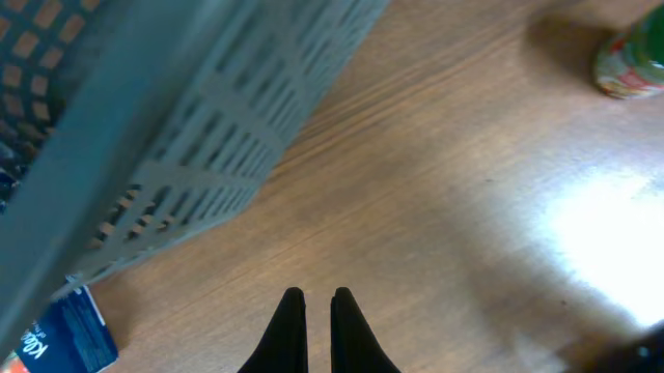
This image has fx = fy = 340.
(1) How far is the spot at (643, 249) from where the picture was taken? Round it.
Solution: Roughly 0.32 metres from the viewpoint.
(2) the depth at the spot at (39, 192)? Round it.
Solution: Around 0.07 metres.
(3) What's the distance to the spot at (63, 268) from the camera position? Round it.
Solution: Maybe 0.07 metres.
